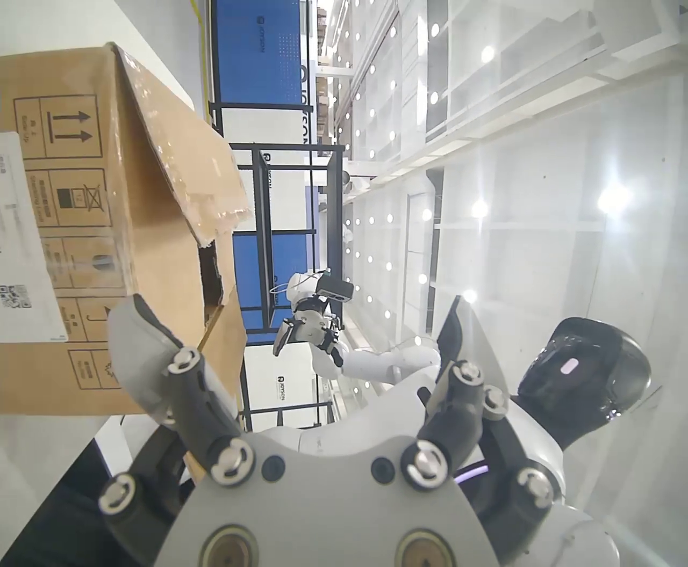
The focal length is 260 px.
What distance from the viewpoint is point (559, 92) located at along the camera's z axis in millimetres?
3196

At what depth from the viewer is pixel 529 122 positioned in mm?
3769

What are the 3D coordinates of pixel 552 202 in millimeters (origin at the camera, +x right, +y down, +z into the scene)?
(3324, -1282, 3639)

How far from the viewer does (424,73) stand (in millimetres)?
4462

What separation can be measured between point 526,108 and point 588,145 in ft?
3.306

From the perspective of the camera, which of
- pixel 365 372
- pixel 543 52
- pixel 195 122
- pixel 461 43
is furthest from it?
pixel 461 43

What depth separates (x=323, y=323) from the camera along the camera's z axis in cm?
51.5

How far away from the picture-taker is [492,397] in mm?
80

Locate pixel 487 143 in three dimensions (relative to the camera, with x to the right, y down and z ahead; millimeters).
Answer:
(2775, -2540, 4355)

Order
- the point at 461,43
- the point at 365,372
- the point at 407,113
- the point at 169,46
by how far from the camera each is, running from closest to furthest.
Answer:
1. the point at 365,372
2. the point at 169,46
3. the point at 461,43
4. the point at 407,113

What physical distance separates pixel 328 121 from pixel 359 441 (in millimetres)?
6872

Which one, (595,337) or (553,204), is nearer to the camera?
(595,337)

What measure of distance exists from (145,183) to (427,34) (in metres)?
6.229

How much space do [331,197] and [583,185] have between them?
14.430ft

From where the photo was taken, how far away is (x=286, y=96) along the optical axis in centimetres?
277.2

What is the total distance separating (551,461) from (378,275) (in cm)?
638.4

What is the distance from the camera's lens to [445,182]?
512.8 centimetres

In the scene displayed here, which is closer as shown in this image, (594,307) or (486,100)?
(594,307)

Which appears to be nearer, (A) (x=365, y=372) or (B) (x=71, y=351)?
(B) (x=71, y=351)

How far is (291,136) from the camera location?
9.451 feet

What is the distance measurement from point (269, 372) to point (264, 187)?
268.8 centimetres

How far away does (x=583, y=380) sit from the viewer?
44.8cm

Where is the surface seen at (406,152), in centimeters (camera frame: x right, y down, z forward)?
(157.0, -277.3, 515.8)
